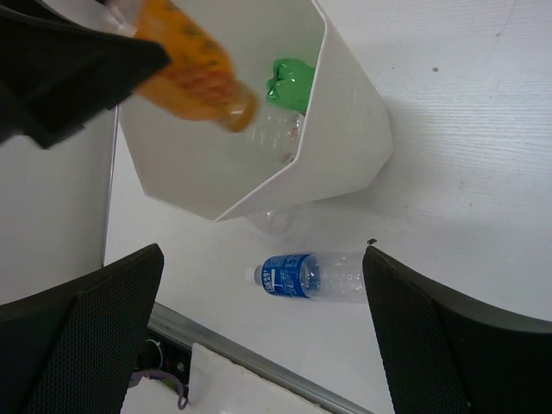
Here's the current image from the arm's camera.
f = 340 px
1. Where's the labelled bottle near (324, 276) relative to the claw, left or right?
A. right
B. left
A.
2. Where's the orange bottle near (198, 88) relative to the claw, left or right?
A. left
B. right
A.
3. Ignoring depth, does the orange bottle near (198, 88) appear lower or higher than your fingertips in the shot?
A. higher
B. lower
A.
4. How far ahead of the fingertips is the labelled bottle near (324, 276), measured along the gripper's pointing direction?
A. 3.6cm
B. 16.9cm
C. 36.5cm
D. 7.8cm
B.
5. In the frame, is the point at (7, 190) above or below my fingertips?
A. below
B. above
B.
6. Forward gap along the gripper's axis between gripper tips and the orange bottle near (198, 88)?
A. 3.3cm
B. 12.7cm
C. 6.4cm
B.
